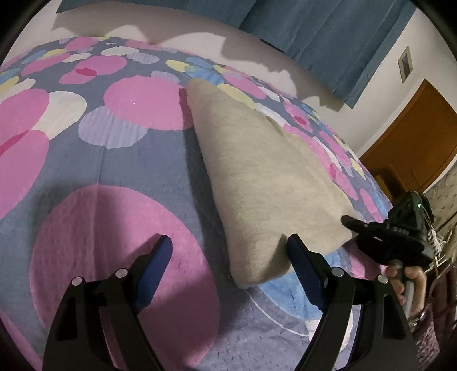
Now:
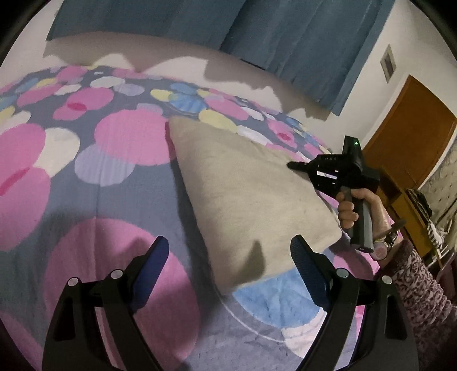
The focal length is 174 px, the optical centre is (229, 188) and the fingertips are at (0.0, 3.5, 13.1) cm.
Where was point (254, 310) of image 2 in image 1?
[279, 299]
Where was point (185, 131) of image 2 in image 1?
[202, 94]
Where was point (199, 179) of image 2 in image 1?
[217, 149]
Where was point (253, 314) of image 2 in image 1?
[278, 304]
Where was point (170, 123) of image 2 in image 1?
[187, 87]
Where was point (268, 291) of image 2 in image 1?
[293, 279]
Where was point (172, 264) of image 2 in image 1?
[187, 246]
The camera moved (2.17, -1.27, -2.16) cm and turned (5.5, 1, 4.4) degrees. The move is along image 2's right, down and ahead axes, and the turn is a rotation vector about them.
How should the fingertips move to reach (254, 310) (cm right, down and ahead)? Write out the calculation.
In image 1: (279, 299)
Lens distortion: too large to triangulate
Depth ≈ 12.5 cm
Right of the camera ≈ 2.2 cm
Down from the camera ≈ 10.7 cm
Offset = (right, down, depth) - fingertips = (2.2, 10.7, 12.5) - (0.0, 3.5, 13.1) = (2.2, 7.2, -0.6) cm
Between the fingers? no
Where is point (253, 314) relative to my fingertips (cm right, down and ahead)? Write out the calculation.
In image 1: (278, 304)
Lens distortion: too large to triangulate
Depth ≈ 12.1 cm
Right of the camera ≈ 2.1 cm
Down from the camera ≈ 10.9 cm
Offset = (right, down, depth) - fingertips = (2.1, 10.9, 12.1) - (0.0, 3.5, 13.1) = (2.1, 7.4, -1.0) cm
Between the fingers? no
